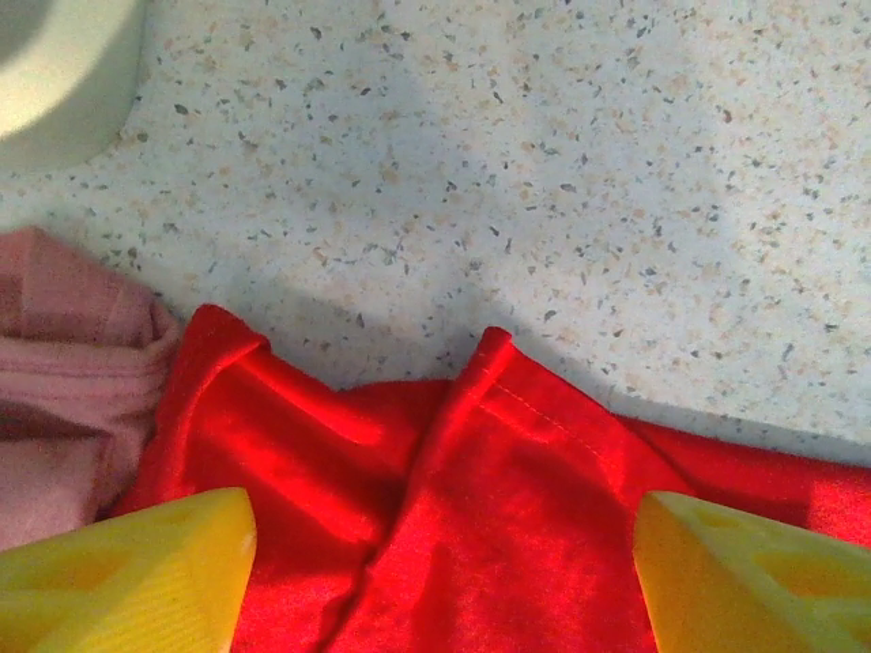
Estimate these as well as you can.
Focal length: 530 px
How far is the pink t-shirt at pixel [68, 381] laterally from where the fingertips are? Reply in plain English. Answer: The lateral shift required before the jaws line up with the pink t-shirt at pixel [68, 381] is 9.0 centimeters left.
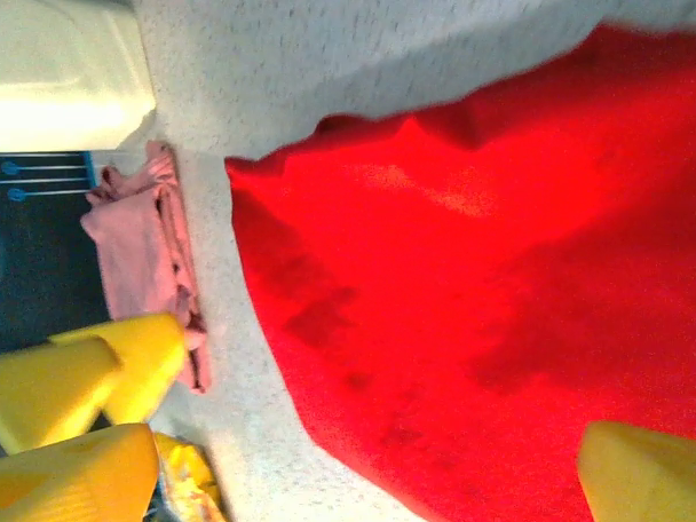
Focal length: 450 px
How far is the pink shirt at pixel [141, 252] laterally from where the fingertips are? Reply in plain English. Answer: The lateral shift required before the jaws line up with the pink shirt at pixel [141, 252] is 23.2 centimeters left.
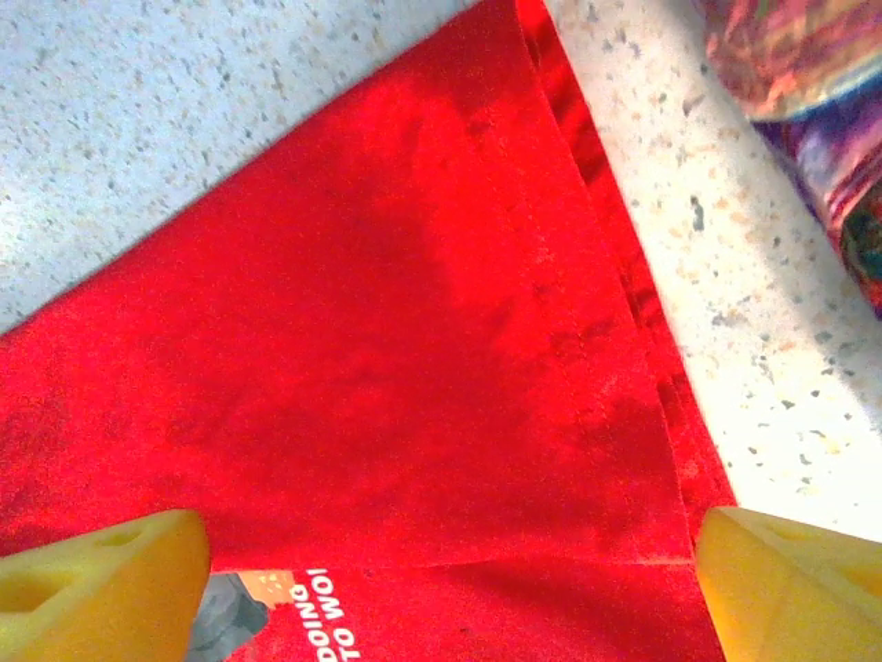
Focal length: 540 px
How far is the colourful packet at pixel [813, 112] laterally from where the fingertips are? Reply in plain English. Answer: The lateral shift required before the jaws line up with the colourful packet at pixel [813, 112] is 5.8 centimeters right.
